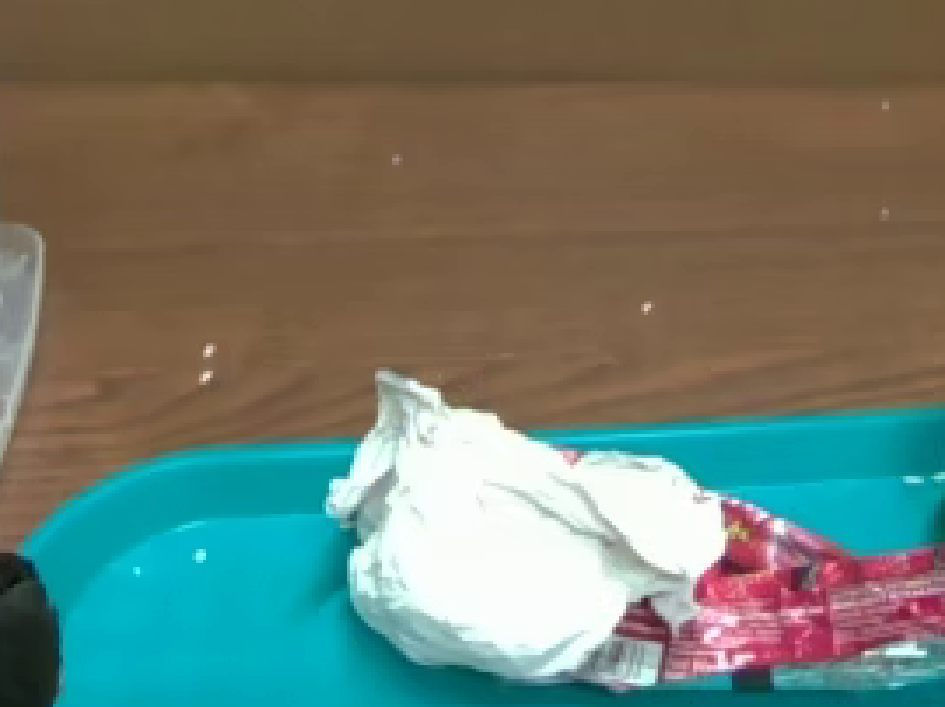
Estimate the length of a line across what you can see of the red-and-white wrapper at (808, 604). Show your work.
Physical span ≈ 3.9 cm
Edge pixels: (808, 533), (808, 687)
Span in pixels = 687 - 533 = 154 px
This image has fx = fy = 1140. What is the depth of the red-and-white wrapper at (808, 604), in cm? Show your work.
Distance from the camera = focal length × physical span / span in pixels = 1140 × 3.9 / 154 = 28.9 cm
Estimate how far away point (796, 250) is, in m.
0.487
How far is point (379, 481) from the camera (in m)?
0.287
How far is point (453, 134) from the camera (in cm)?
55.8
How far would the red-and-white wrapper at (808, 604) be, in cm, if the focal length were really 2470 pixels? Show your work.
Distance from the camera = focal length × physical span / span in pixels = 2470 × 3.9 / 154 = 62.6 cm
